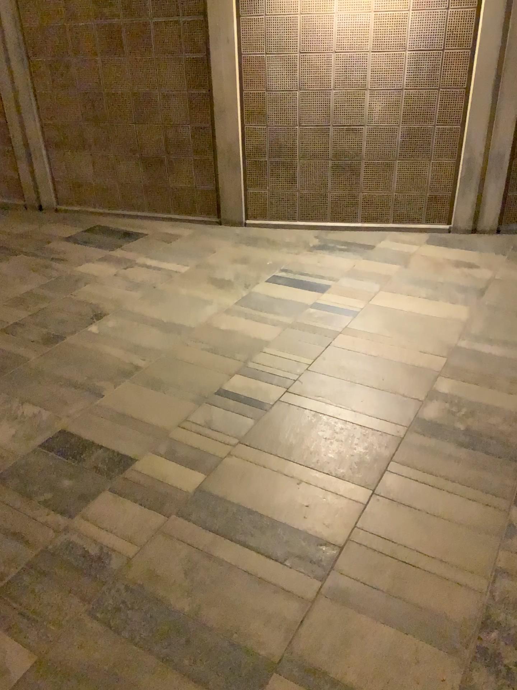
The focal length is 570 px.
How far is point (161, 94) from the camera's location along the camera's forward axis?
463 centimetres

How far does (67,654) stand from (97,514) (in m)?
0.52

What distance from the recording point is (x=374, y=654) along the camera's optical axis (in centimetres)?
161

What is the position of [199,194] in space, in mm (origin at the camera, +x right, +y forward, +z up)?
(-501, 4934, 1236)

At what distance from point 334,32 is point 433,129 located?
101 centimetres

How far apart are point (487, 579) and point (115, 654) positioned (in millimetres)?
1147

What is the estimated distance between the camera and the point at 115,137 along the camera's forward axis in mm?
4918

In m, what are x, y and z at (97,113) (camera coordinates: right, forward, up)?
(-1.37, 4.89, 1.92)

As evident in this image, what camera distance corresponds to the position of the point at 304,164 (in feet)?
15.1

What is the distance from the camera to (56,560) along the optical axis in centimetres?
192

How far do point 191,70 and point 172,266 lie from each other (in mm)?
1604

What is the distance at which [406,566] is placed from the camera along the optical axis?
1.85m

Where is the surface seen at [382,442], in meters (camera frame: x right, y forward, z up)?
(0.52, 2.40, -0.44)

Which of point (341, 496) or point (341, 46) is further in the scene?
point (341, 46)

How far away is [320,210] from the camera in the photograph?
15.7ft

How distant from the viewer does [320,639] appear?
65.0 inches

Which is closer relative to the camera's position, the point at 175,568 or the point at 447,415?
the point at 175,568

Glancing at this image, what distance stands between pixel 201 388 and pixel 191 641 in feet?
4.36

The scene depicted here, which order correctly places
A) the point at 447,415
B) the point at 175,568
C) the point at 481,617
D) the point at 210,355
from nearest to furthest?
the point at 481,617
the point at 175,568
the point at 447,415
the point at 210,355

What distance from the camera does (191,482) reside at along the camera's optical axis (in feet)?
7.37

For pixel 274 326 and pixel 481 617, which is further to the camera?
pixel 274 326

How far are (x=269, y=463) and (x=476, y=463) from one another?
822mm

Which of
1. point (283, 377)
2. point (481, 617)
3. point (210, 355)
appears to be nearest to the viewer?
point (481, 617)
